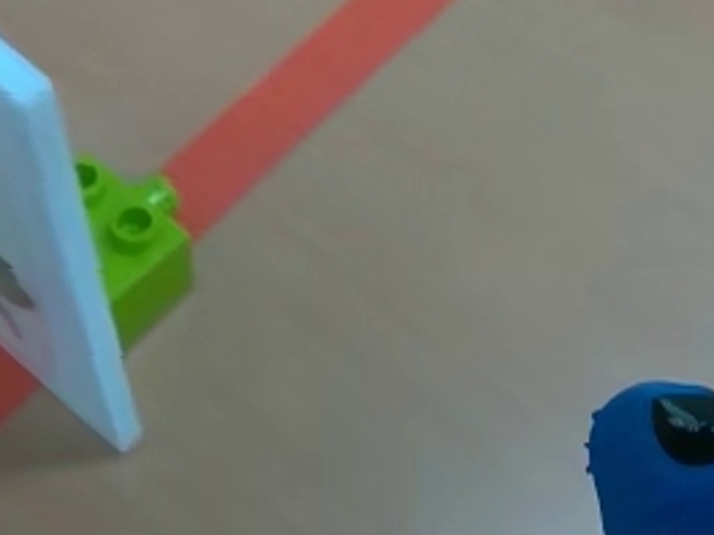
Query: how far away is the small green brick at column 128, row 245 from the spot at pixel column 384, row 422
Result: 6.1 cm
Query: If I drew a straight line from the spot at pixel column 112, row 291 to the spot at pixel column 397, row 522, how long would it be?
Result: 7.0 cm
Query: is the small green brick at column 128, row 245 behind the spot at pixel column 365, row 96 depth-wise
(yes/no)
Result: no
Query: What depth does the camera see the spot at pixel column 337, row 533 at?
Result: 19.8 cm
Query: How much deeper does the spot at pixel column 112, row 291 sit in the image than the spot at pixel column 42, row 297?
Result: 2.7 cm
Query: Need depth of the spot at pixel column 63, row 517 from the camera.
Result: 19.7 cm
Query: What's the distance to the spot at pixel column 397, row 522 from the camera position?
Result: 20.0 cm
